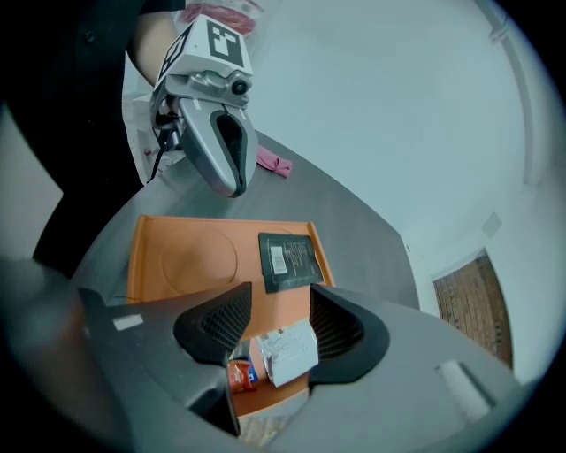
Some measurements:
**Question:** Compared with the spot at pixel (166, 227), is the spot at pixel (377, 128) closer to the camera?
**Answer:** nope

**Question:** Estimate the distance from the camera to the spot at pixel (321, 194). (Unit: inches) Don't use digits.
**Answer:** eighteen inches

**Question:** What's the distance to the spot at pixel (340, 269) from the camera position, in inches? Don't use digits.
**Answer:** twelve inches

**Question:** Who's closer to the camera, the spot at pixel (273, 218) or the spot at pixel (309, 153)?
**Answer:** the spot at pixel (273, 218)

